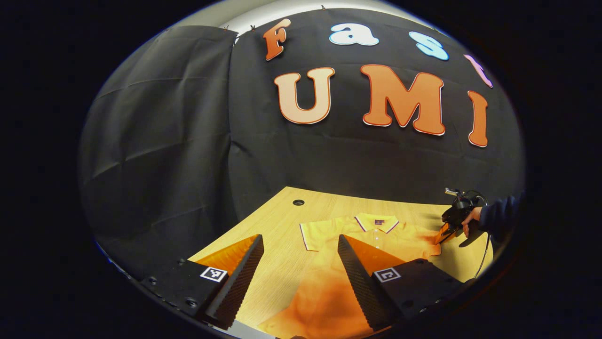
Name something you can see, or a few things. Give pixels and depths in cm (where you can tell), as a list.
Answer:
- dark sleeve [498, 216]
- orange polo shirt [376, 240]: 40.7 cm
- black booth wall [164, 165]
- wooden table [277, 226]: 51.4 cm

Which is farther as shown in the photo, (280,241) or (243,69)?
(243,69)

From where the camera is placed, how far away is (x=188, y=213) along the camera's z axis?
56.9 centimetres

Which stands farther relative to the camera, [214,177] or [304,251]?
[214,177]

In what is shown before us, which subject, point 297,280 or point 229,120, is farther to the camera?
point 229,120

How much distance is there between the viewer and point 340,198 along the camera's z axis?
72.9cm

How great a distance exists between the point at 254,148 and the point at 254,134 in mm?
79

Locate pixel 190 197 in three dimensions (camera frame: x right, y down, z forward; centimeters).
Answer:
(-53.8, 14.2, 58.6)

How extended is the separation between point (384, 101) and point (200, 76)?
88.3cm

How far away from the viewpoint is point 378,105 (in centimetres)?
47.4

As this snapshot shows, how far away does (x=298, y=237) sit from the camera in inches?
17.93

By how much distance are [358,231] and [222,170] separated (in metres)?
0.736

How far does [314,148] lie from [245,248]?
624 millimetres

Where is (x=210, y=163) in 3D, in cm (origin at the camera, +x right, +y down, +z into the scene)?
(-46.4, -5.2, 67.6)

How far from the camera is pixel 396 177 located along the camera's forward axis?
1.903 feet

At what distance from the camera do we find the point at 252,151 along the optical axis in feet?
2.506

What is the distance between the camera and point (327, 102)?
556 mm

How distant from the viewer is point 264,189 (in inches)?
32.48
